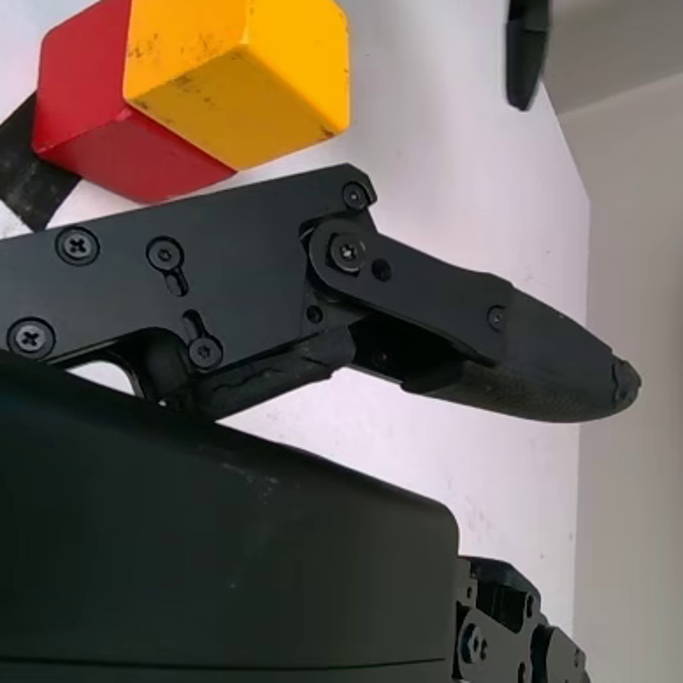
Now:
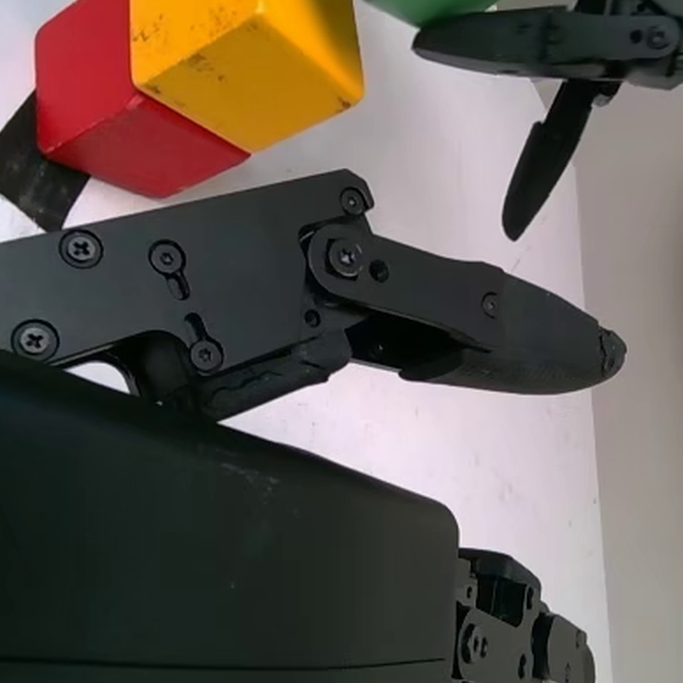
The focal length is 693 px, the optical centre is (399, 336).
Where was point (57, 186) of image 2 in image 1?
[46, 186]
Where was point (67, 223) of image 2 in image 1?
[55, 222]
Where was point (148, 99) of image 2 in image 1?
[136, 113]
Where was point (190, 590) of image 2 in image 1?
on the gripper
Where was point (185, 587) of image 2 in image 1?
on the gripper
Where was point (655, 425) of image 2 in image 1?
[645, 466]
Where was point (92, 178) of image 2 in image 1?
[83, 179]
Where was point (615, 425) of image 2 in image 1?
[605, 462]
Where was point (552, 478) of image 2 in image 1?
[528, 510]
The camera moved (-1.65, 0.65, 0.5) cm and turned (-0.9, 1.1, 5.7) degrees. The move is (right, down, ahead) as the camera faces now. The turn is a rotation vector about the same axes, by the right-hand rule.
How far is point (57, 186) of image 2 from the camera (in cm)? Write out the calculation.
Match in image 1: (46, 186)
Lens distortion: small
Without the rotation = (46, 186) rotated by (0.9, -1.1, -5.7) degrees = (14, 210)
Shift in x = 14 - 57 = -43 px
Pixels from centre = 14 - 399 = -385 px
Depth = (focal length * move right - pixels from centre * move ahead) / shift = (693 * (-1.65) - (-385) * 0.5) / (-43) = (-1143.45 - (-192.5)) / (-43) = -950.95 / (-43) = 22.1 cm
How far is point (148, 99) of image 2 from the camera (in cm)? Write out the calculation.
Match in image 1: (136, 113)
Lens distortion: small
Without the rotation = (136, 113) rotated by (0.9, -1.1, -5.7) degrees = (98, 127)
Shift in x = 98 - 148 = -50 px
Pixels from centre = 98 - 399 = -301 px
Depth = (focal length * move right - pixels from centre * move ahead) / shift = (693 * (-1.65) - (-301) * 0.5) / (-50) = (-1143.45 - (-150.5)) / (-50) = -992.95 / (-50) = 19.9 cm
